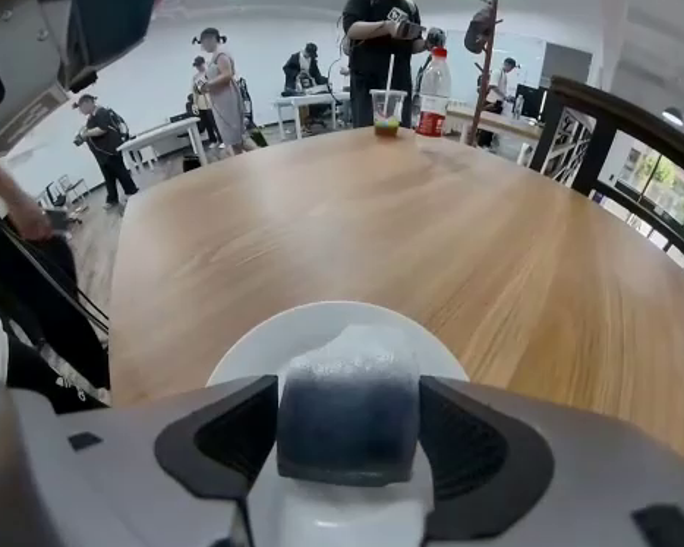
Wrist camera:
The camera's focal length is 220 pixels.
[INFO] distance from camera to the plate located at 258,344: 5.6 in
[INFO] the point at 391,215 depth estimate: 10.8 in
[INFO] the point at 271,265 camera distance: 8.3 in
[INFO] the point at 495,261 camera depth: 8.3 in
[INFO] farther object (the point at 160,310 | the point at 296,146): the point at 296,146
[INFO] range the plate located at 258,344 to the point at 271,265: 3.6 in
